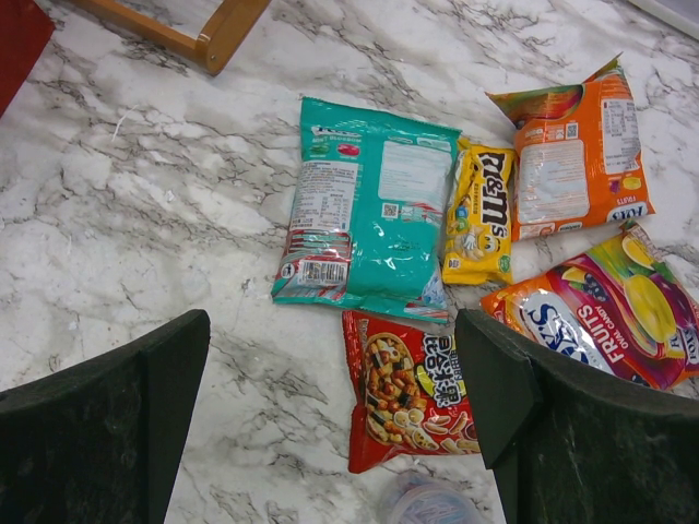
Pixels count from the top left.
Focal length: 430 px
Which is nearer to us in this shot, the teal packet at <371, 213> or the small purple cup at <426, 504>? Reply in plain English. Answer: the small purple cup
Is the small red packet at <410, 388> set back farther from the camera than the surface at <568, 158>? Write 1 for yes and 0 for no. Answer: 0
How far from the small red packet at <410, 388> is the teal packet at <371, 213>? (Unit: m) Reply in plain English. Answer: About 0.129 m, straight-line.
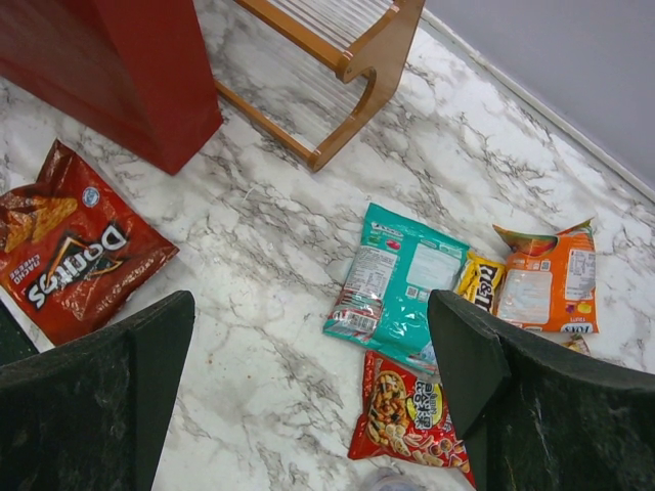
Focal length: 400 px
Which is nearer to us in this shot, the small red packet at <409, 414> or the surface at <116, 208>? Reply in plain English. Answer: the small red packet at <409, 414>
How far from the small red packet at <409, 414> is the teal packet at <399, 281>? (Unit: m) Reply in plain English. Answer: About 0.143 m, straight-line.
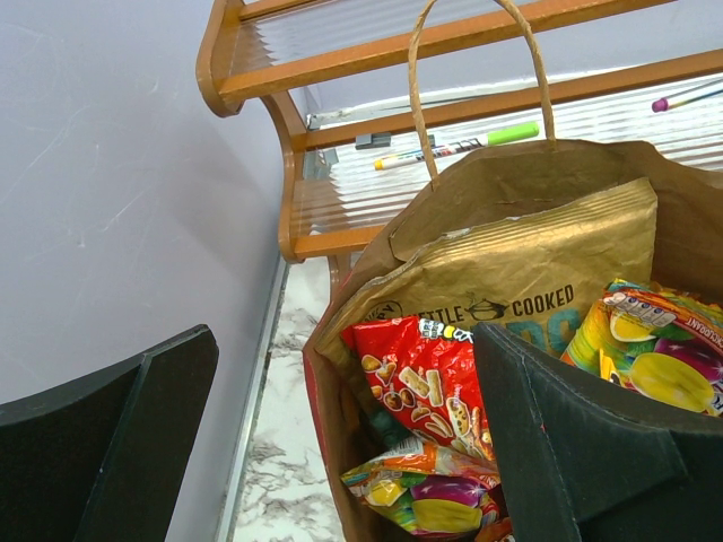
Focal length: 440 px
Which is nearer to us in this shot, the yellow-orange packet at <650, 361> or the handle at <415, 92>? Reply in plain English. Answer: the handle
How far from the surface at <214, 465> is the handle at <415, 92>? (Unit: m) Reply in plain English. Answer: About 0.418 m, straight-line.
